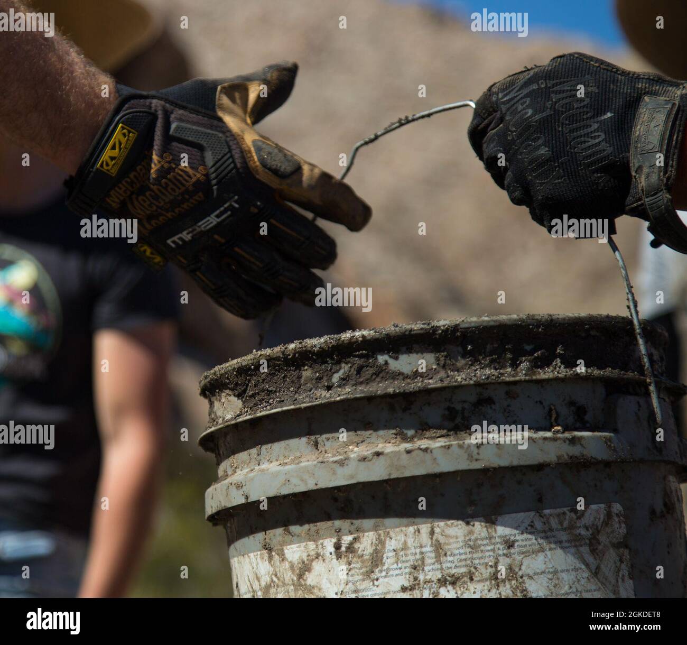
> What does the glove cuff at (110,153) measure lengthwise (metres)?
0.091
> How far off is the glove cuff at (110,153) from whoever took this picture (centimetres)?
84.3
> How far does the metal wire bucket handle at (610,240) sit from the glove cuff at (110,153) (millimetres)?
332
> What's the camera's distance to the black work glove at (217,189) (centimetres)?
84.4
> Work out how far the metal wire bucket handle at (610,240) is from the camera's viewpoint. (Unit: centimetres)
76.1
